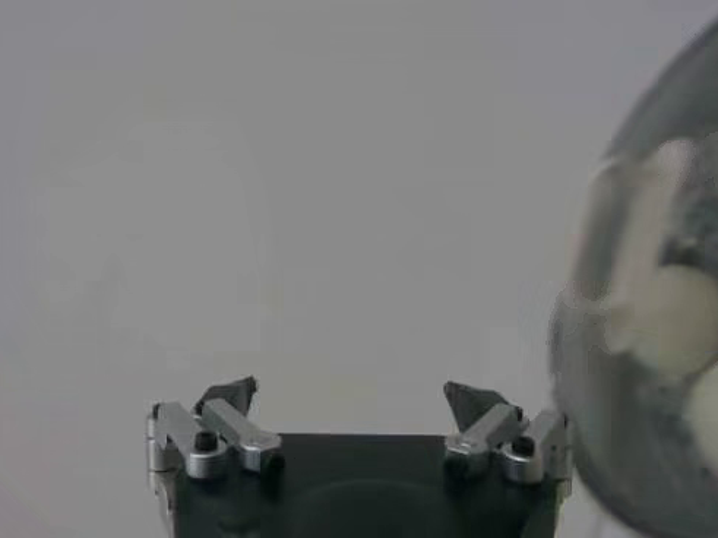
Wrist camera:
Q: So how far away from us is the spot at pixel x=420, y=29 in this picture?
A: 0.589 metres.
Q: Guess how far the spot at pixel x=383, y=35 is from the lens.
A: 0.589 metres.
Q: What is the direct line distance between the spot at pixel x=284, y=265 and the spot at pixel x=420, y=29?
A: 0.335 metres.
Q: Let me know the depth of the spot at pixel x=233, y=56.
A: 0.589 metres.
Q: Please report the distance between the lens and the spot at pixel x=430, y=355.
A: 0.621 metres.
